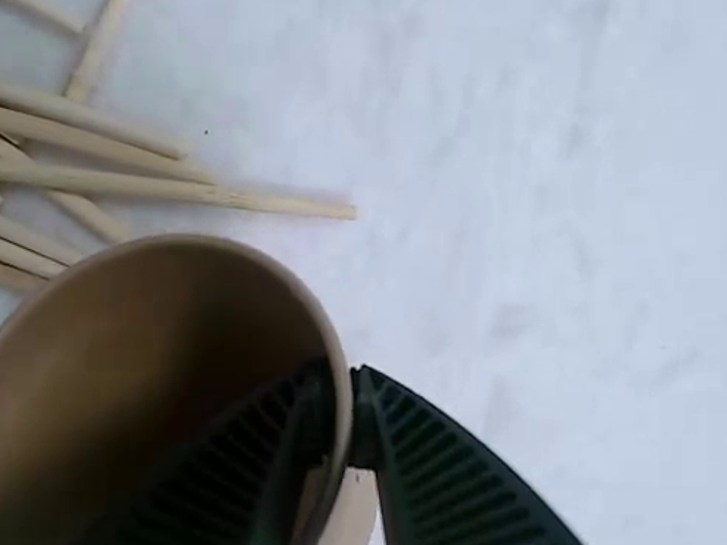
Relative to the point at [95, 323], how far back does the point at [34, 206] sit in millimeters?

26 mm.

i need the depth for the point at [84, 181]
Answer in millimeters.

176 mm.

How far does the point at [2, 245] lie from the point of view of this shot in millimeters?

176 mm.

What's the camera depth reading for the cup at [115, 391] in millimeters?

161 mm.

